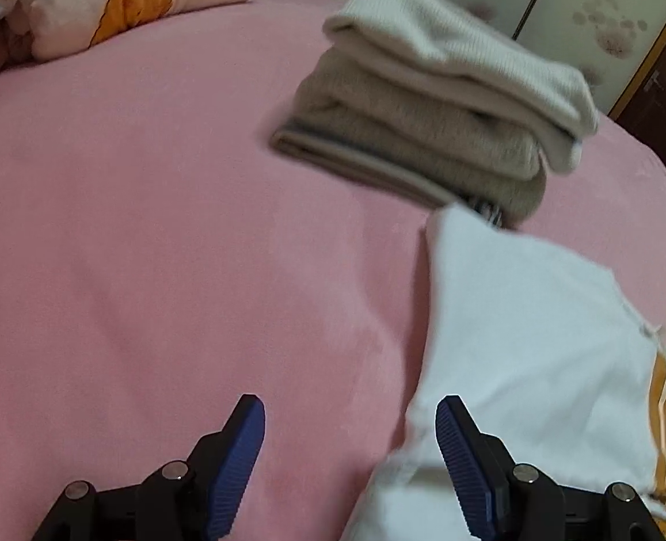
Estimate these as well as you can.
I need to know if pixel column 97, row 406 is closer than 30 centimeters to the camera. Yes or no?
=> Yes.
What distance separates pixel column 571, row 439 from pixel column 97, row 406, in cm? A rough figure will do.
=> Approx. 26 centimeters.
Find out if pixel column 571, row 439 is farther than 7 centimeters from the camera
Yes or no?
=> Yes.
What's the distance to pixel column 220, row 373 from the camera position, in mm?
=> Approx. 162 millimeters.
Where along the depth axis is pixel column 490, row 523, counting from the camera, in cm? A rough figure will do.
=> Approx. 6 centimeters.
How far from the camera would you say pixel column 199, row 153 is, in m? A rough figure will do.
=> Approx. 0.26 meters.
